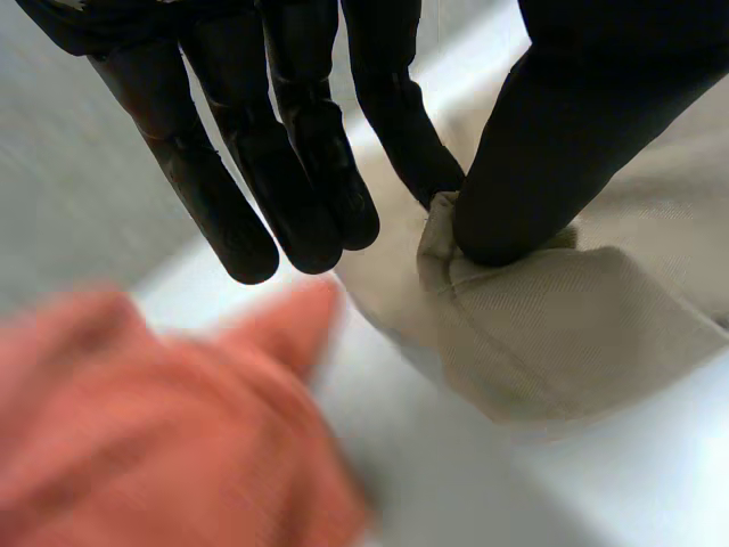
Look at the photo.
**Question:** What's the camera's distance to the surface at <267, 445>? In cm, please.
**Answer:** Maybe 22.9 centimeters.

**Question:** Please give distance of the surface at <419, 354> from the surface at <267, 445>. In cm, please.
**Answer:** Roughly 10.1 centimeters in a straight line.

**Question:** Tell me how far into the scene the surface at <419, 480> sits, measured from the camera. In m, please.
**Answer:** I'd say 0.218 meters.

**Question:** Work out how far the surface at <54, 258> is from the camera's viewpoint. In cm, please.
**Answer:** Depth: 58.6 centimeters.

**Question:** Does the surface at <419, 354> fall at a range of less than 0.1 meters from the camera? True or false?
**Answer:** false

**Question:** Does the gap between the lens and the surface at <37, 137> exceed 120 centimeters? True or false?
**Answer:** false

